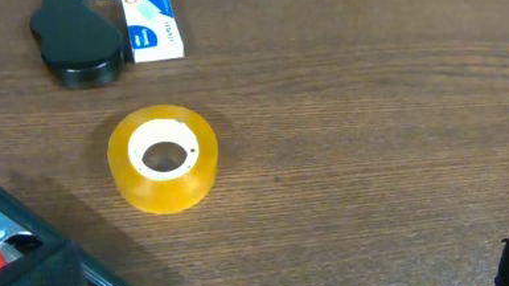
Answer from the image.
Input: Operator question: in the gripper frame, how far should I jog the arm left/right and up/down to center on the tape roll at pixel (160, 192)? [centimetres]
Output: left: 6cm, down: 6cm
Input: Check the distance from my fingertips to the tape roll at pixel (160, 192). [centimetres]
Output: 13cm
